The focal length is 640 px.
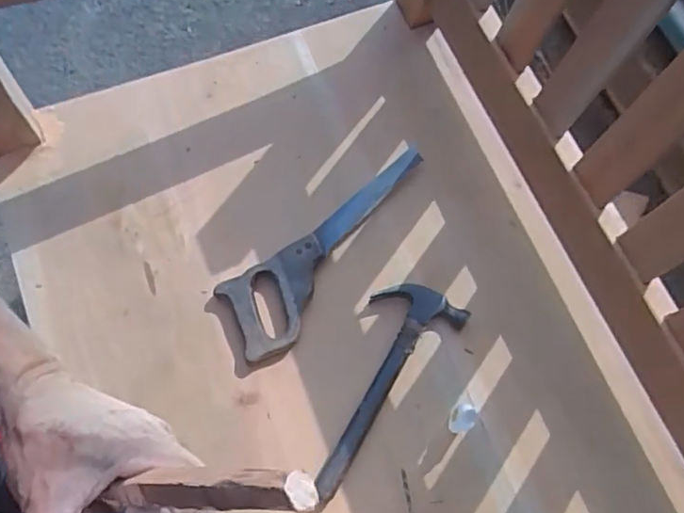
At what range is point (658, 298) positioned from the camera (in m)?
0.73

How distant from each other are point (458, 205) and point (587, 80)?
0.24m

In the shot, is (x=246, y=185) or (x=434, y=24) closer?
(x=246, y=185)

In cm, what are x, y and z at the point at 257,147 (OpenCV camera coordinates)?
(-12.3, -15.8, 91.9)

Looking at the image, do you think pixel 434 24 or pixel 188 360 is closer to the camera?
pixel 188 360

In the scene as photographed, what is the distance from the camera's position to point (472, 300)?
0.86 m

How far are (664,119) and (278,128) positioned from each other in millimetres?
505

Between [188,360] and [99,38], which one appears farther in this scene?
[99,38]

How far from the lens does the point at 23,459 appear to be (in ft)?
1.05

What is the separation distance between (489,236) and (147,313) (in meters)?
0.47

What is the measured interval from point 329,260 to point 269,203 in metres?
0.12

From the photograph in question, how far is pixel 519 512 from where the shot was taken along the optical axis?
0.77 metres

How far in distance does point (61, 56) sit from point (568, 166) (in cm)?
133.2

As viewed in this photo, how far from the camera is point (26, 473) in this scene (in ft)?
1.04

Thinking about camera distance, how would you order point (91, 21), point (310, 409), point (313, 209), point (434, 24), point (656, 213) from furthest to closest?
point (91, 21) → point (434, 24) → point (313, 209) → point (310, 409) → point (656, 213)

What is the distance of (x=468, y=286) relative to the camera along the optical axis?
34.07 inches

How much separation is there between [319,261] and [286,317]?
0.09m

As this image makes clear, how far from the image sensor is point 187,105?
0.97 meters

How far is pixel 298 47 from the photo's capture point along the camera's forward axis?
969mm

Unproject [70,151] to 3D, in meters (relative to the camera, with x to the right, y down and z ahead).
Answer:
(-0.390, -0.151, 0.901)

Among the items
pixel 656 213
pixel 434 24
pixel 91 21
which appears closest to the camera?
pixel 656 213

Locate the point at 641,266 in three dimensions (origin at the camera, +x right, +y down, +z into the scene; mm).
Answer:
(336, 12, 734)

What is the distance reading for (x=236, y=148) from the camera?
920mm
